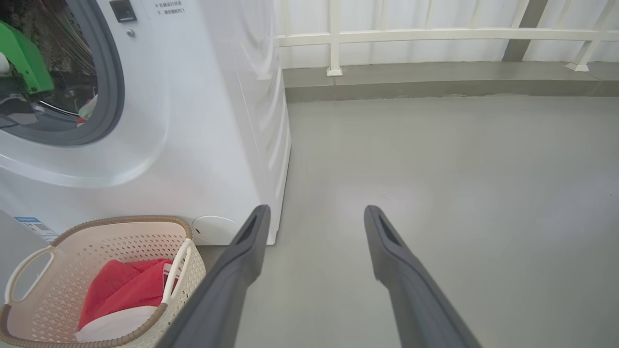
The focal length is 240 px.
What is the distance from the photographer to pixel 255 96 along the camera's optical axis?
1.196ft

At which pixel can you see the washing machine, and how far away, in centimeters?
(194, 120), 29.7 centimeters

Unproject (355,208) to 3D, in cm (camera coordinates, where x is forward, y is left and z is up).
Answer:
(56.6, -11.2, -8.7)

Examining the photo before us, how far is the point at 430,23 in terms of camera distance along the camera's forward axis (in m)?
0.913

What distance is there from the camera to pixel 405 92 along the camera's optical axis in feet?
3.123

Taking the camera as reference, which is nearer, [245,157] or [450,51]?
[245,157]

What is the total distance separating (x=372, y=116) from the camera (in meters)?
0.865

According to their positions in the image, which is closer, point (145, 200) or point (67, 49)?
point (145, 200)

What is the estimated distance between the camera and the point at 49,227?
0.487m

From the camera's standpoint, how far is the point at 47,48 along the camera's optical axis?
18.62 inches

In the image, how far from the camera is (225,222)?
438mm

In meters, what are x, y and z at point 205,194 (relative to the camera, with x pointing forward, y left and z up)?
(0.388, 0.168, -0.036)

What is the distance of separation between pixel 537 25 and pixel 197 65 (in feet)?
4.528

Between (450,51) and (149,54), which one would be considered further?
(450,51)

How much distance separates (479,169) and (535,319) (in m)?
0.367

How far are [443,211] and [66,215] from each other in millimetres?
790

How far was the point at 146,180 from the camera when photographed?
372 mm

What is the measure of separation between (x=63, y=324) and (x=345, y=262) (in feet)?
1.689
